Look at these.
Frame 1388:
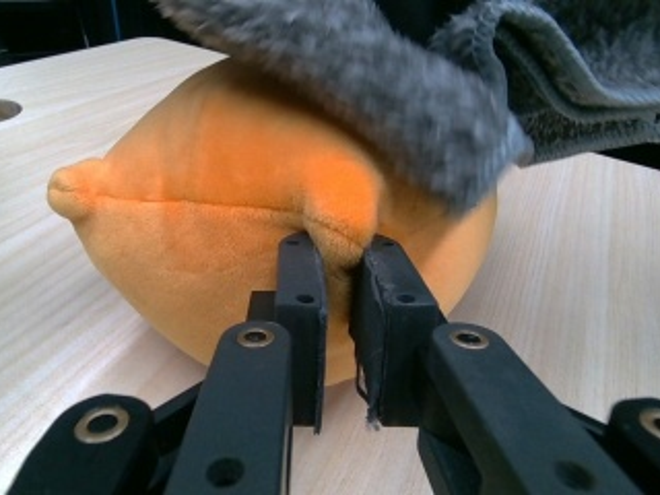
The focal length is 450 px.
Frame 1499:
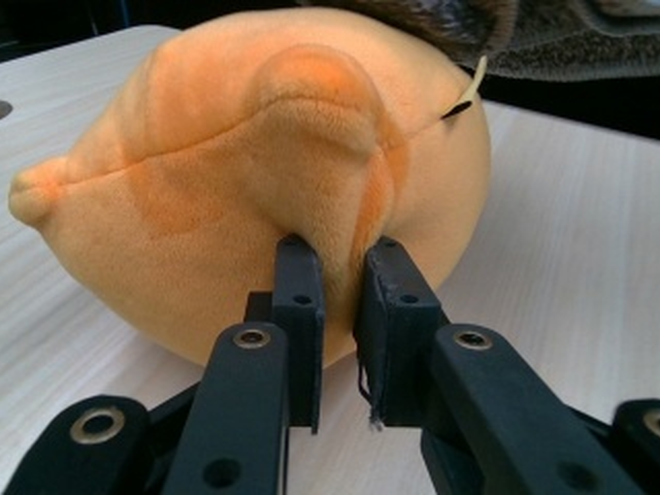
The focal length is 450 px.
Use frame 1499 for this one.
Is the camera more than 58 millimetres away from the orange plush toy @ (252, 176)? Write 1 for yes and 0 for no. 1
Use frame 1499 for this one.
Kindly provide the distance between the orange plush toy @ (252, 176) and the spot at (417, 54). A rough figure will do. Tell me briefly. I'd say 61 millimetres.
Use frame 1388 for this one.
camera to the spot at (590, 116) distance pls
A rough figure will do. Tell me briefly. 136 millimetres, roughly.
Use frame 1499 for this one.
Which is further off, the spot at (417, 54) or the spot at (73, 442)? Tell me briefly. The spot at (417, 54).
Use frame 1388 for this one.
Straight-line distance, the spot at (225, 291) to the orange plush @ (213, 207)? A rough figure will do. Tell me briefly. It's about 21 millimetres.
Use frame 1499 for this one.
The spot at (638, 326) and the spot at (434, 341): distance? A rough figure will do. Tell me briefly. ~168 millimetres
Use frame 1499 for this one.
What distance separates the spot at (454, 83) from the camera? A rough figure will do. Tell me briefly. It's about 128 millimetres away.
